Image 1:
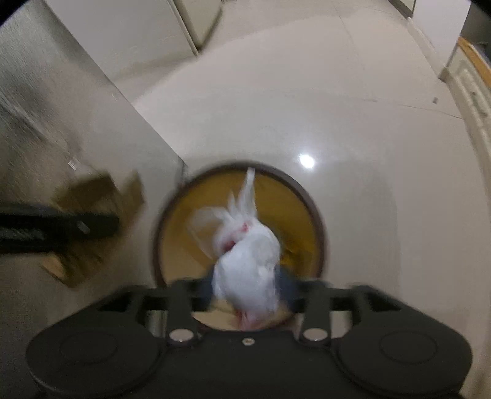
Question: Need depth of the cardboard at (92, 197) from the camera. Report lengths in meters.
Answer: 0.150

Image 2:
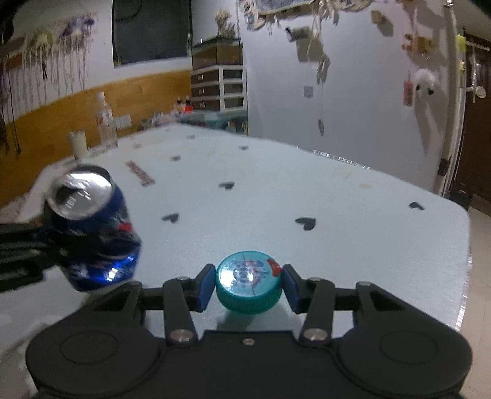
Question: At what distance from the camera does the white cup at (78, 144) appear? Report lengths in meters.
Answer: 0.662

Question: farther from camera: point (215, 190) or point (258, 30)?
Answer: point (258, 30)

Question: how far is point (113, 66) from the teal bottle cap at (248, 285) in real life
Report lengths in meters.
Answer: 1.769

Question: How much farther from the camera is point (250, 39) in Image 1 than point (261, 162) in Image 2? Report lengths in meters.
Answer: 0.322

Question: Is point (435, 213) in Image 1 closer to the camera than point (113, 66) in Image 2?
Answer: yes

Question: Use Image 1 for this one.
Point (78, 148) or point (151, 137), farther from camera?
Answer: point (151, 137)

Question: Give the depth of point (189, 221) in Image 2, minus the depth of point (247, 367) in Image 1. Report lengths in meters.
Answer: 0.251

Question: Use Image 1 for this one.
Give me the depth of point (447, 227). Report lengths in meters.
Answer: 0.468

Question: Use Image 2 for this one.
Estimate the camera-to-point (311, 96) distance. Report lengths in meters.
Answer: 1.006

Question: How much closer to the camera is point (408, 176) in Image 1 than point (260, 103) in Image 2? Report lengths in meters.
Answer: 0.749

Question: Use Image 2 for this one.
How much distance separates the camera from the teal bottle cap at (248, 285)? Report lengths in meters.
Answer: 0.123

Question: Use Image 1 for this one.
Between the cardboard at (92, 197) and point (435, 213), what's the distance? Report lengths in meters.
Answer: 0.723

